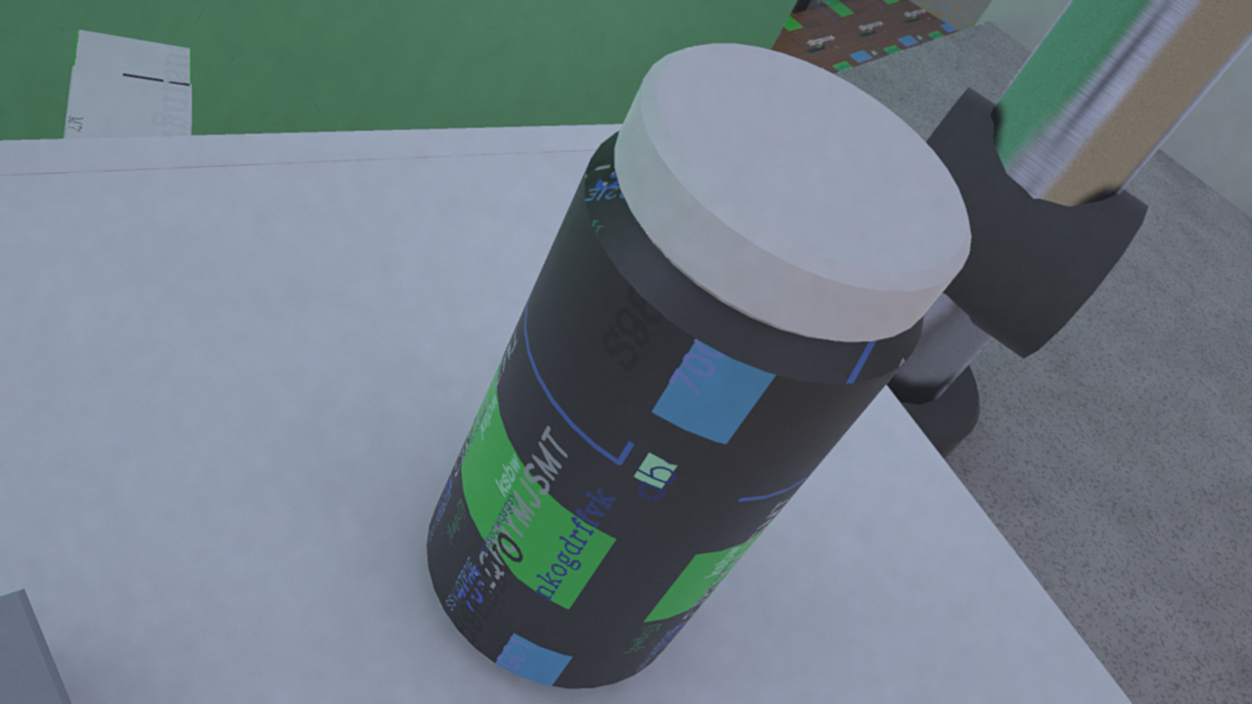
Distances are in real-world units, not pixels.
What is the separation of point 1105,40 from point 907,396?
229 mm

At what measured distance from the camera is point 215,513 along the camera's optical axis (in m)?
0.235

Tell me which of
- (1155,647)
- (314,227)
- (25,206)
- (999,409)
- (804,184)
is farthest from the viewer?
(999,409)

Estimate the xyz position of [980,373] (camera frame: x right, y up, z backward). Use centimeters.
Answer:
(25.3, -1.5, -76.2)

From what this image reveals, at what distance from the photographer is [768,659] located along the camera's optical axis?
264 millimetres

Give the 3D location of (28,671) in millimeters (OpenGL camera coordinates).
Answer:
(-98, -53, -176)

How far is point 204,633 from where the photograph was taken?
0.217m

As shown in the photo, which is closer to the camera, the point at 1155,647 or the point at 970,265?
the point at 970,265

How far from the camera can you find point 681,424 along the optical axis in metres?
0.170

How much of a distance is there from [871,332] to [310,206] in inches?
7.90

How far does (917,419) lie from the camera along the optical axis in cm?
64.2

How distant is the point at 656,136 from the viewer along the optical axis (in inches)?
6.16

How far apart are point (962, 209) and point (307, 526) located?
6.16 inches

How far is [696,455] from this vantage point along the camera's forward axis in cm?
17.4

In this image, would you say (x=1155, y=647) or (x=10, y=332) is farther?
(x=1155, y=647)

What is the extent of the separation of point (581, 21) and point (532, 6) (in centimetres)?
8.9

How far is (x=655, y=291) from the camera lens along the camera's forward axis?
160 millimetres

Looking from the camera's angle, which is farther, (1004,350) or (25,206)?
(1004,350)

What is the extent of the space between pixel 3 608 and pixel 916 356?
52.1 cm

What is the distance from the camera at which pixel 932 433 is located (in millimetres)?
639

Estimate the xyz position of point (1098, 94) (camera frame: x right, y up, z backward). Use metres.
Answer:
(0.229, 0.125, -0.518)

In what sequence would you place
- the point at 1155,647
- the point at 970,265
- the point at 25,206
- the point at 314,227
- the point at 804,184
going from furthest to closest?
the point at 1155,647
the point at 970,265
the point at 314,227
the point at 25,206
the point at 804,184
